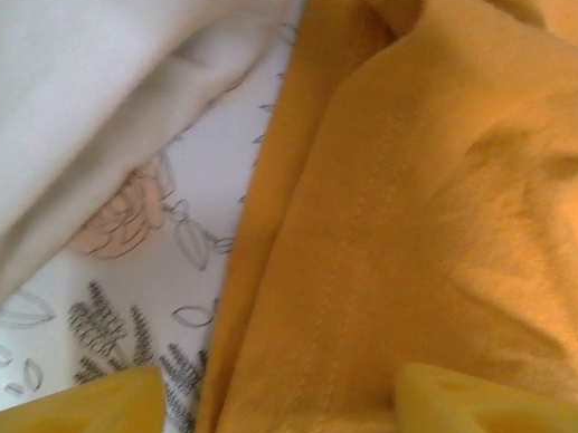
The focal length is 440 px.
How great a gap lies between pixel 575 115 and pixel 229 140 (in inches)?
3.10

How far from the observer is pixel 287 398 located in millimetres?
94

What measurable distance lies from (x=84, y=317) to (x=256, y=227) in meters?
0.043

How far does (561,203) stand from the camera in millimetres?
102

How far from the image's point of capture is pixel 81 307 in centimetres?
9.4

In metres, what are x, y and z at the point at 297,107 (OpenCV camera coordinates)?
(0.002, -0.026, 0.104)

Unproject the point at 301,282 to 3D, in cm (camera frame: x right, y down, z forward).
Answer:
(0.3, 1.5, 10.0)

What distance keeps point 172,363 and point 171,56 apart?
68mm

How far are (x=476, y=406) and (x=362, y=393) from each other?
0.029 meters

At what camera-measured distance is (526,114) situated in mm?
101

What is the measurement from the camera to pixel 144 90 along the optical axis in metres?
0.081

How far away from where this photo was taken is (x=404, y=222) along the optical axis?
104 mm

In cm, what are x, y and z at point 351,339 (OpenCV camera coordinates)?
(1.4, 2.8, 9.8)

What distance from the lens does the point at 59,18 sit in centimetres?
5.1

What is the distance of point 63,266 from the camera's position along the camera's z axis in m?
0.092

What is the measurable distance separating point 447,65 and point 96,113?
7.0 centimetres

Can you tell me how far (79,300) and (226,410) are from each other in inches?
1.59

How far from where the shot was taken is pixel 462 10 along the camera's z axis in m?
0.087
